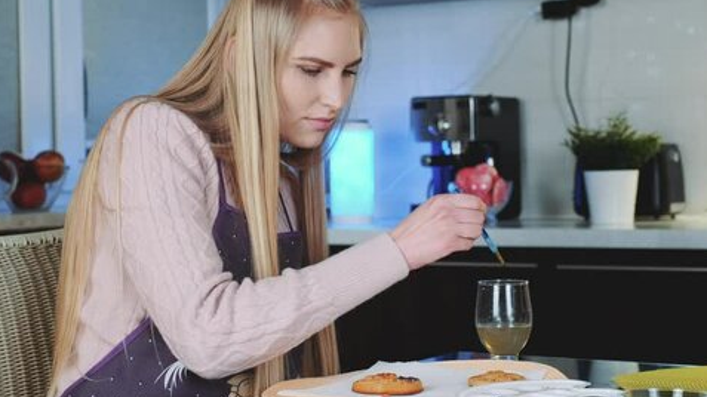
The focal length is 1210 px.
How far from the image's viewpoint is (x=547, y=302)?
3270 mm

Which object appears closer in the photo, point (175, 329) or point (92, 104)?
point (175, 329)

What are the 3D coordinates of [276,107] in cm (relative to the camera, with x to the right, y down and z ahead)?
(-10, -12, 161)

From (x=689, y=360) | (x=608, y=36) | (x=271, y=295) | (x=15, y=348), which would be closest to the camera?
(x=271, y=295)

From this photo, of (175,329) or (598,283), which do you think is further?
(598,283)

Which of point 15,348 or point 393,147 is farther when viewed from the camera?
point 393,147

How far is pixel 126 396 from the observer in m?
1.56

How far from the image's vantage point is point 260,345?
143 centimetres

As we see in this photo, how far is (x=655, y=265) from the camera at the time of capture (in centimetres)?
315

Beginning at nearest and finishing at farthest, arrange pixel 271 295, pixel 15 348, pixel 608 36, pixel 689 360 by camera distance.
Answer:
pixel 271 295
pixel 15 348
pixel 689 360
pixel 608 36

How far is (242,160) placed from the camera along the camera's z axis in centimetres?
161

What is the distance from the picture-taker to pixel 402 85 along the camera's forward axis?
4.08 m

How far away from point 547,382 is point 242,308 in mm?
360

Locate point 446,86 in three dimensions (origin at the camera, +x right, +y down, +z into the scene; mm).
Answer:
(308, -369, 4005)

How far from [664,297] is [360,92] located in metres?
1.38

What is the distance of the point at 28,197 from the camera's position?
3.17 m

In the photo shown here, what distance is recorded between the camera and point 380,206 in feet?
13.5

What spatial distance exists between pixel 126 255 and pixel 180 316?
14 cm

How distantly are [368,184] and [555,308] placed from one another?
0.90 metres

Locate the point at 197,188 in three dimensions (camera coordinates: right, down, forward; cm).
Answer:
(-20, -1, 156)

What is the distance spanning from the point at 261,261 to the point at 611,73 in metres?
2.42

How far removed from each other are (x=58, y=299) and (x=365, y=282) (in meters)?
0.45

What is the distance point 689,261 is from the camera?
312 cm
